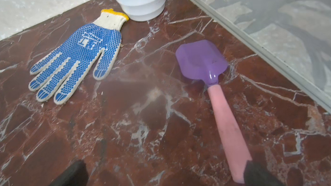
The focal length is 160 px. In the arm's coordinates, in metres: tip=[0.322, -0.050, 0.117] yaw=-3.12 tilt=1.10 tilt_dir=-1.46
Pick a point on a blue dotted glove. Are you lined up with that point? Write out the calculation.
Blue dotted glove: at (76, 59)
Spot straight below the gripper: (181, 184)
Offset right in the image ≈ -0.193 m
Offset up in the image ≈ 0.189 m
Image right, in the arm's axes = (cos(yaw), sin(yaw)) = (cos(-3.12), sin(-3.12)) = (-1.000, -0.022)
Image up, in the arm's axes = (-sin(yaw), cos(yaw)) = (0.022, -1.000)
Move = offset right * image right + offset up * image up = -0.193 * (-1.000, -0.022) + 0.189 * (0.022, -1.000) = (0.197, -0.185) m
Goal = tip + move = (0.322, -0.050) + (0.197, -0.185) = (0.519, -0.235) m
Distance to move = sqrt(0.197^2 + (-0.185)^2) = 0.270 m
Lined up (within 0.02 m)? 0.270 >= 0.02, so no
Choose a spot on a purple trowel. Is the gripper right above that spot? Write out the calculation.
Purple trowel: at (202, 61)
Spot straight below the gripper: (181, 184)
Offset right in the image ≈ 0.040 m
Offset up in the image ≈ 0.144 m
Image right, in the arm's axes = (cos(yaw), sin(yaw)) = (cos(-3.12), sin(-3.12)) = (-1.000, -0.022)
Image up, in the arm's axes = (-sin(yaw), cos(yaw)) = (0.022, -1.000)
Move = offset right * image right + offset up * image up = 0.040 * (-1.000, -0.022) + 0.144 * (0.022, -1.000) = (-0.037, -0.145) m
Goal = tip + move = (0.322, -0.050) + (-0.037, -0.145) = (0.285, -0.195) m
Distance to move = sqrt((-0.037)^2 + (-0.145)^2) = 0.150 m
Lined up (within 0.02 m)? 0.150 >= 0.02, so no
